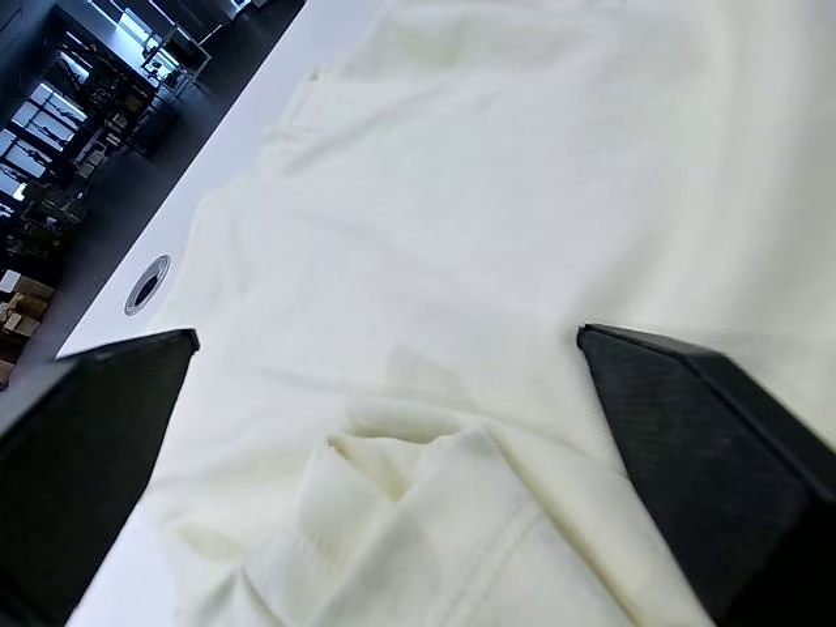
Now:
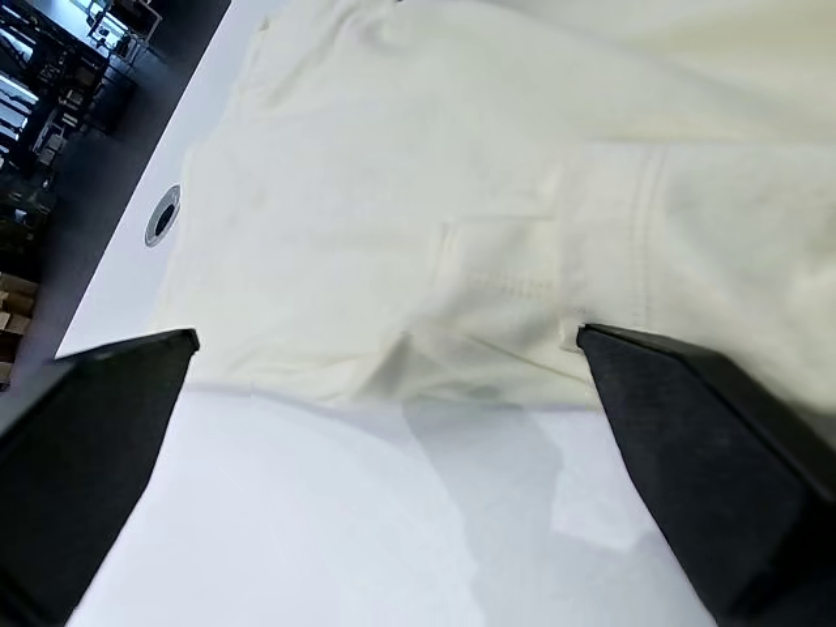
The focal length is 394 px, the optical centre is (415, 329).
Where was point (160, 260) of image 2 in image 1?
[135, 324]
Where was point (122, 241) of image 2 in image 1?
[110, 290]
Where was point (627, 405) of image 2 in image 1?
on the gripper
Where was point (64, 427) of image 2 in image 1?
on the gripper
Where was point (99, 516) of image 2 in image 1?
on the gripper
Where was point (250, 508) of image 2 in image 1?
out of view
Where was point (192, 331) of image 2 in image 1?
on the gripper
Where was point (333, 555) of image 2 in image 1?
out of view
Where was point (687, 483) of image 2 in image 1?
on the gripper
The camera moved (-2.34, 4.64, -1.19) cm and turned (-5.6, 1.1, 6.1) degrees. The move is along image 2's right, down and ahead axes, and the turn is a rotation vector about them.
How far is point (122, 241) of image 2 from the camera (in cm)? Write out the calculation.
In image 1: (110, 290)
Lens distortion: small
Corrected for the turn = (110, 290) rotated by (5.6, -1.1, -6.1) degrees = (90, 284)
Parallax in y = 284 − 241 = 43 px
Pixels from centre = 284 − 329 = -45 px
Depth = (focal length × move down − pixels from centre × move ahead) ÷ parallax = (394 × 4.64 − (-45) × (-1.19)) ÷ 43 = (1828.16 − 53.55) ÷ 43 = 1774.61 ÷ 43 = 41.3 cm
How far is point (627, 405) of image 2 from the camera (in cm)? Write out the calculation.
In image 1: it moves with the camera, so can't triangulate
Depth ≈ 7.9 cm
